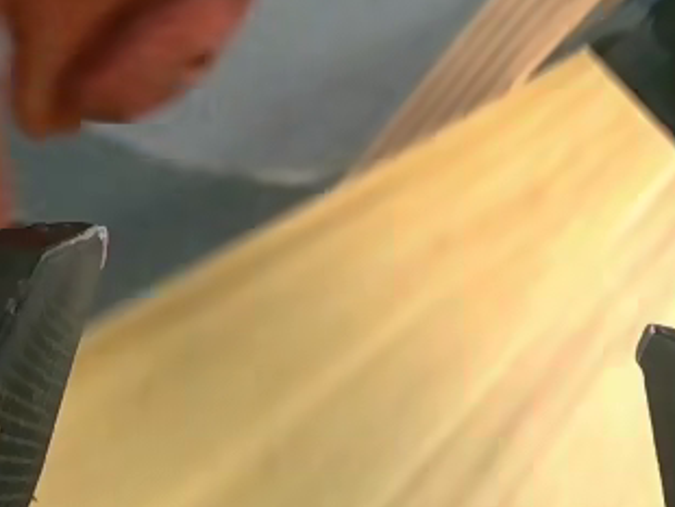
The camera sees the spot at [560, 164] at a depth of 18.2in.
Taking depth into account, the spot at [619, 503] and the spot at [634, 255] are 5.9in apart.
The nearer to the camera, of the spot at [630, 253] and the spot at [249, 355], is the spot at [249, 355].
The spot at [634, 255] appears at a camera distance of 17.0in.
The camera's distance to the spot at [626, 283] comes out to 16.4in.
